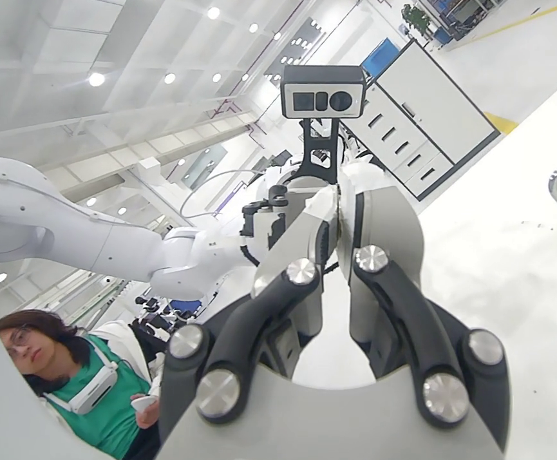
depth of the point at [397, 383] I'd estimate 68 mm.
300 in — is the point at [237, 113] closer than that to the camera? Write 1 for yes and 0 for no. 1
